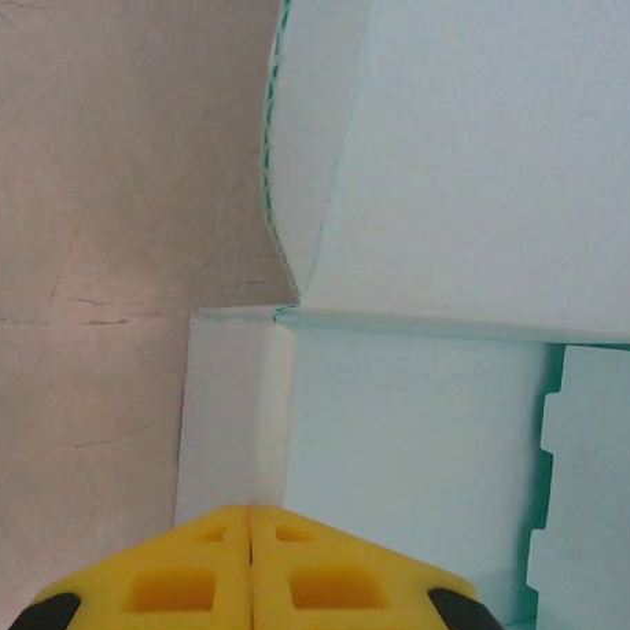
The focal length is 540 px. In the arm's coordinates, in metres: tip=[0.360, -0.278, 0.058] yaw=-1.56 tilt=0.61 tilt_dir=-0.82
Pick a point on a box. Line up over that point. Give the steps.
Box: at (474, 166)
Where the gripper would land: (191, 487)
Offset right in the image: about 0.045 m
Offset up in the image: about 0.066 m
Image right, in the arm's axes = (cos(yaw), sin(yaw)) = (cos(-1.56), sin(-1.56)) = (0.011, -1.000)
Image up, in the arm's axes = (-sin(yaw), cos(yaw)) = (1.000, 0.011)
Move = offset right * image right + offset up * image up = 0.045 * (0.011, -1.000) + 0.066 * (1.000, 0.011) = (0.066, -0.044) m
Target = tip + move = (0.360, -0.278) + (0.066, -0.044) = (0.426, -0.322) m
Distance to move = sqrt(0.066^2 + (-0.044)^2) = 0.079 m
Lined up already (within 0.02 m)? 0.079 >= 0.02, so no
